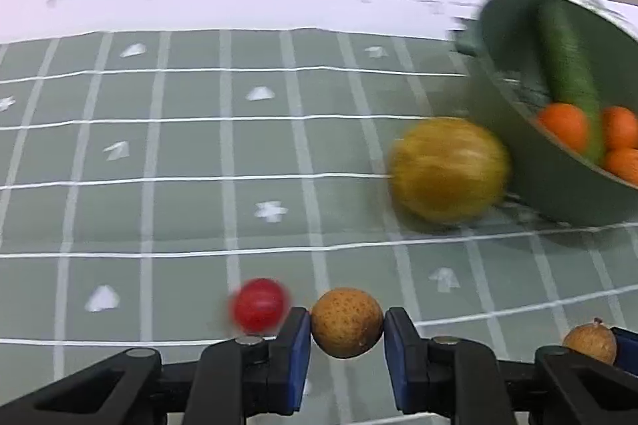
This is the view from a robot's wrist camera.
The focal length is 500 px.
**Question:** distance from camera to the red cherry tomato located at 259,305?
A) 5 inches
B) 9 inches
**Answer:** B) 9 inches

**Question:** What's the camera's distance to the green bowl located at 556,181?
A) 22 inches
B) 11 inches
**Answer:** B) 11 inches

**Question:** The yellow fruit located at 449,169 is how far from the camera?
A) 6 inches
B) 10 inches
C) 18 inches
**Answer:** B) 10 inches

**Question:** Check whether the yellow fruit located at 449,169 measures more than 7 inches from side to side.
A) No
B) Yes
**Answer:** A) No

